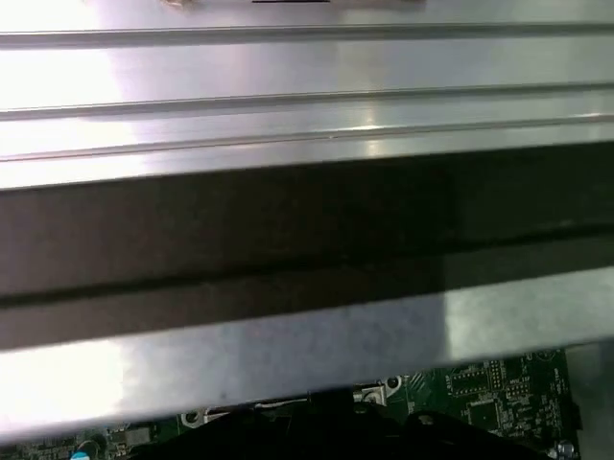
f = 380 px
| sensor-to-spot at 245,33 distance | 20.7cm |
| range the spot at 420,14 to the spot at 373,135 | 7.6cm |
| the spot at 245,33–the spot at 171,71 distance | 4.5cm |
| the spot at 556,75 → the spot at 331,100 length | 14.8cm |
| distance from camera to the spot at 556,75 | 23.9cm |
